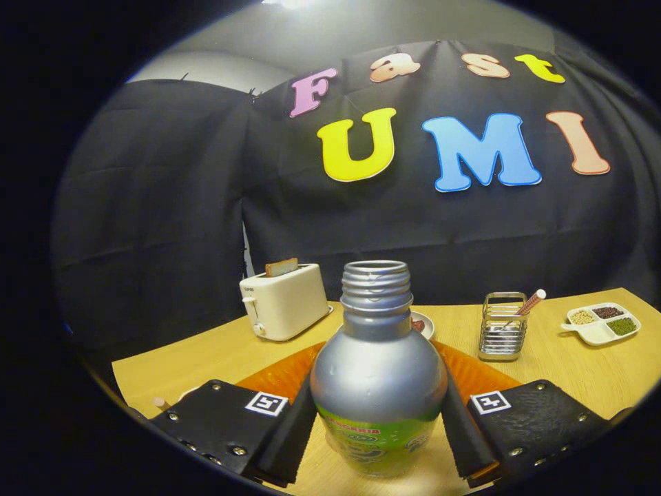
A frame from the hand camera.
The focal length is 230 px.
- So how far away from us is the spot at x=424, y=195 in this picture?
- 59.9 cm
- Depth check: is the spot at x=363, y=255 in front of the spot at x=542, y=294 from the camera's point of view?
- no
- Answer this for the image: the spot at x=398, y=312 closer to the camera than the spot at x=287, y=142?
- yes
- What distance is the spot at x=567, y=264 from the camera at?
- 35.8 cm
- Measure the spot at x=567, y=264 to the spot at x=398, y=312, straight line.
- 67.2 cm
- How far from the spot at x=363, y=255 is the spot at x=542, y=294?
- 57.0 cm
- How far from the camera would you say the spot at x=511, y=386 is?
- 5.9 cm
